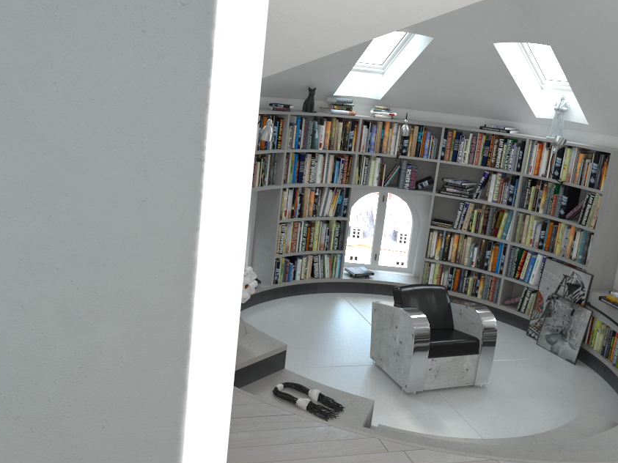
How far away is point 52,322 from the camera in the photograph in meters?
2.04

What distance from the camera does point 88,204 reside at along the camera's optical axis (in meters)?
1.98

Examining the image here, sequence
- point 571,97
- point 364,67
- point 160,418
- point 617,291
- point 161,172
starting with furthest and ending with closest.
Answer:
1. point 364,67
2. point 571,97
3. point 617,291
4. point 160,418
5. point 161,172

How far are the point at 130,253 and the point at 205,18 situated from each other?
77 cm

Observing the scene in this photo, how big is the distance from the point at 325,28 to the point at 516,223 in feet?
14.3

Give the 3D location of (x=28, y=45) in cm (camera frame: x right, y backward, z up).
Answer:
(-80, -181, 53)

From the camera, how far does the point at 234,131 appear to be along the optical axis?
2058 millimetres

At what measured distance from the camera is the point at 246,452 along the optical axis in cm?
312

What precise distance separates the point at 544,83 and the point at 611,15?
2183 millimetres

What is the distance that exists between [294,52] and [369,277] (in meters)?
4.35

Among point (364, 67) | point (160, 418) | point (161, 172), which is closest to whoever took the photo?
point (161, 172)

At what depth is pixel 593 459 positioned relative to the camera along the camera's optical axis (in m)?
3.75

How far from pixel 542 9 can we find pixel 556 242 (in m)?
2.55

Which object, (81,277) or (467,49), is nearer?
(81,277)

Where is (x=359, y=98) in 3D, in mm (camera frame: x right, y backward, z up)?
(571, -7309, 1504)

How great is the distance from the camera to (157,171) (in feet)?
6.62

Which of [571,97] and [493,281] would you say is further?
[493,281]

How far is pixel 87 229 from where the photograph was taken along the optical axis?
2000 millimetres

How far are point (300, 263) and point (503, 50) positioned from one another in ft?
10.0

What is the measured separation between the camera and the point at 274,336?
20.3 ft

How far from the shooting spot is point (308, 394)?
4.06 metres

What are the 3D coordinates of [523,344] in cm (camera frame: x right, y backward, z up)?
(217, -670, -115)
